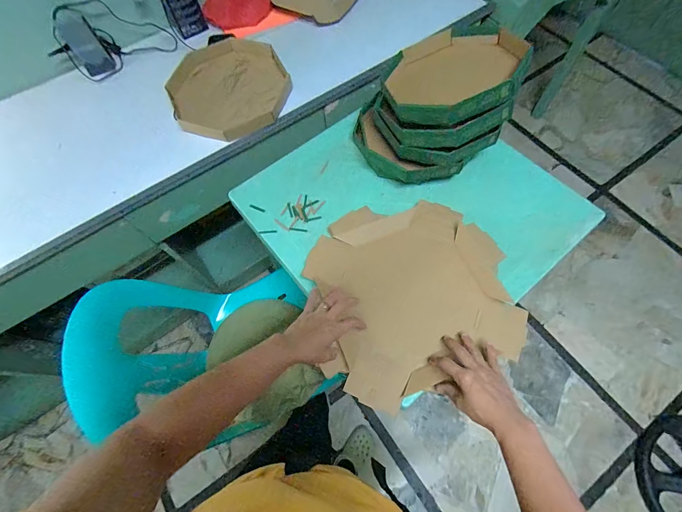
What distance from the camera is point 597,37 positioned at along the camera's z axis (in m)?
2.041

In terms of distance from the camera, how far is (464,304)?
24.36 inches

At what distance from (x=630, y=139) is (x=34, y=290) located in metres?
2.420

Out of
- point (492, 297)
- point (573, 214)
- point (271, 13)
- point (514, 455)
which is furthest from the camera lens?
point (271, 13)

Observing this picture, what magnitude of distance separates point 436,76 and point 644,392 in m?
1.344

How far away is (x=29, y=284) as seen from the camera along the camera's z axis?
0.750 meters

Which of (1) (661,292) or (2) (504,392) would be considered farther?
(1) (661,292)

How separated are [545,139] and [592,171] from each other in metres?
0.295

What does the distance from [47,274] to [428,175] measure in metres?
0.885

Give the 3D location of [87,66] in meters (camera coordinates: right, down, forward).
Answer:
(-0.717, -0.536, 0.928)

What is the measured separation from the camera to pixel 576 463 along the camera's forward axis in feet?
3.602

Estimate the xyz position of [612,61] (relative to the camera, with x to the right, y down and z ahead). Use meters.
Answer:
(1.698, -1.217, 2.049)

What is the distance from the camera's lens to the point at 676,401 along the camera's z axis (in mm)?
1162

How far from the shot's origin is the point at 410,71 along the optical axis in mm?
665

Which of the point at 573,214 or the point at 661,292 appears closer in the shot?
the point at 573,214

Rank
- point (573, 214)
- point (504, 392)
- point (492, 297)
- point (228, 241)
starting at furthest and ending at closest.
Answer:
1. point (228, 241)
2. point (573, 214)
3. point (492, 297)
4. point (504, 392)

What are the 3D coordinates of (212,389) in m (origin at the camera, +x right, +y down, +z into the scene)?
(-0.170, 0.177, 0.433)

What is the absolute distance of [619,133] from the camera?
64.51 inches

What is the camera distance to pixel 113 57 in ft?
3.022

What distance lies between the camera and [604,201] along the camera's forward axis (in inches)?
58.65

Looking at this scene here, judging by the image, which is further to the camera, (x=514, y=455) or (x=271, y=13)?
(x=271, y=13)

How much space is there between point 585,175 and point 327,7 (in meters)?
1.400

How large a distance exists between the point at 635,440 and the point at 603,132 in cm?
139.9
